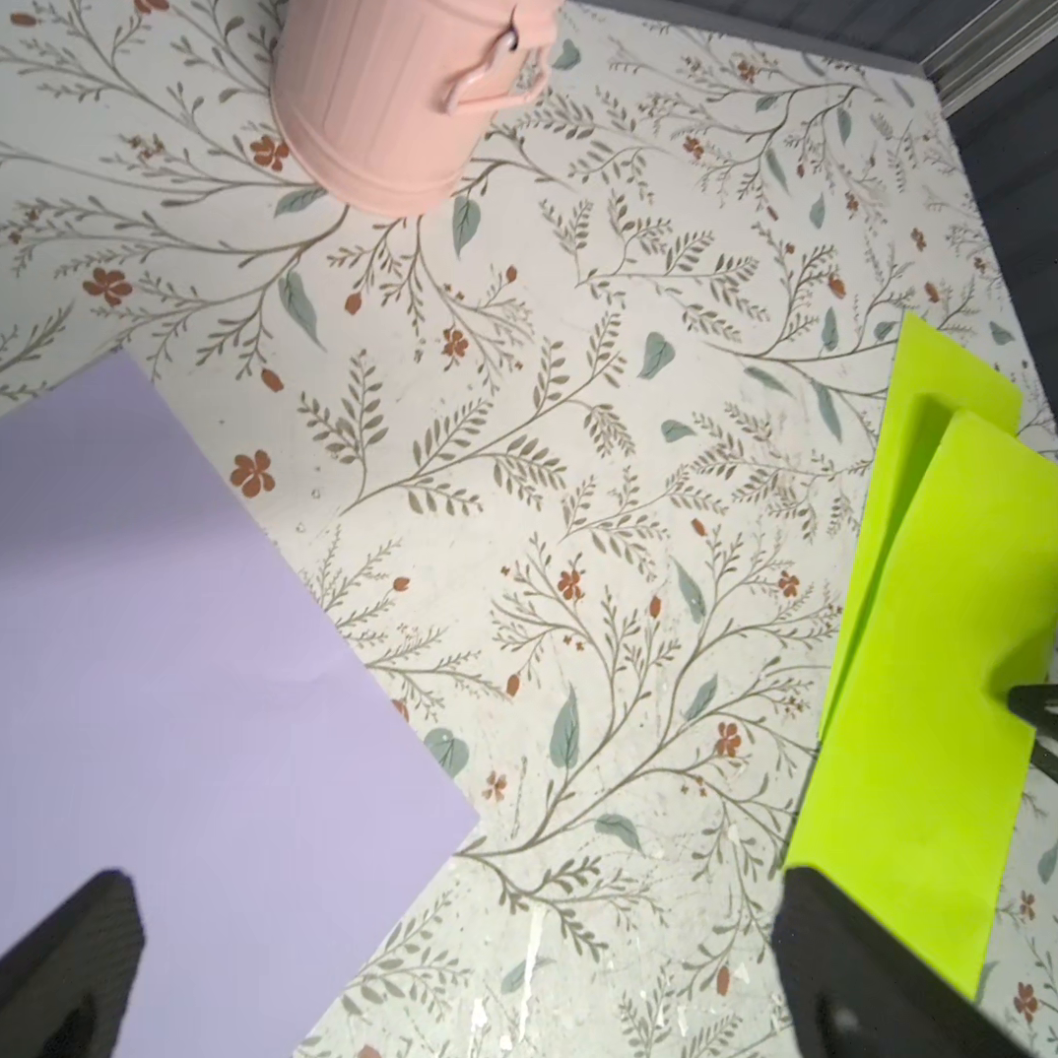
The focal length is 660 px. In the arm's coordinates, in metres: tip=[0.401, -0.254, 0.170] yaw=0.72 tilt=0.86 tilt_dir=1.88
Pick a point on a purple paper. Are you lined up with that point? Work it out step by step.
Purple paper: pixel (23, 684)
Going straight down, the gripper lands at: (267, 806)
Gap right in the image ≈ -0.078 m
Gap up in the image ≈ 0.037 m
Image right, in the arm's axes = (cos(yaw), sin(yaw)) = (cos(0.72), sin(0.72)) = (0.752, 0.659)
Image up, in the arm's axes = (-sin(yaw), cos(yaw)) = (-0.659, 0.752)
Move = gap right * image right + gap up * image up = -0.078 * (0.752, 0.659) + 0.037 * (-0.659, 0.752) = (-0.083, -0.024) m
New position = tip + move = (0.401, -0.254) + (-0.083, -0.024) = (0.318, -0.278) m
Distance to move = sqrt((-0.083)^2 + (-0.024)^2) = 0.086 m
Lined up (within 0.02 m)? 0.086 >= 0.02, so no
